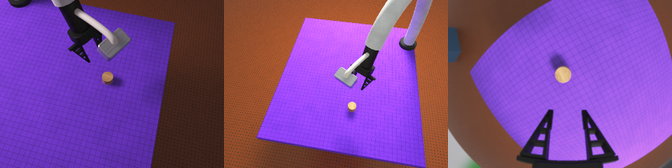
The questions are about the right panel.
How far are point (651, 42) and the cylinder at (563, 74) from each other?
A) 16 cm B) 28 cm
B
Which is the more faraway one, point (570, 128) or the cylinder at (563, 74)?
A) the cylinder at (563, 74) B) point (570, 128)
B
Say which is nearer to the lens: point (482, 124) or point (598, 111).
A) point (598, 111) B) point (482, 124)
A
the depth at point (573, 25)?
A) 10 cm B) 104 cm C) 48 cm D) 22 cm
D
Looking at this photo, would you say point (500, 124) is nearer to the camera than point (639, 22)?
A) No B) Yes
A
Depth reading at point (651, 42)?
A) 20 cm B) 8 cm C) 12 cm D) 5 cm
A
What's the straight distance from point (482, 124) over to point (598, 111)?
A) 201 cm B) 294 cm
A
